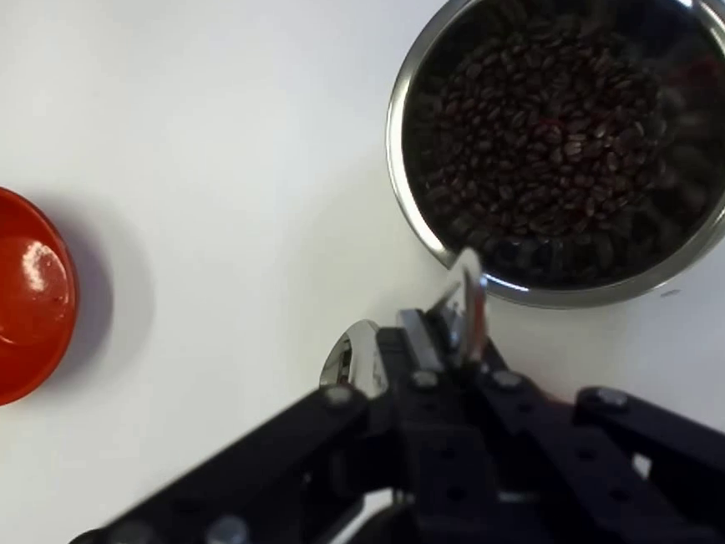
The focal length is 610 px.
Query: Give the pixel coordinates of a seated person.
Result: not visible
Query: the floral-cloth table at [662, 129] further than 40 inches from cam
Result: not in this picture
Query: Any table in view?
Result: yes
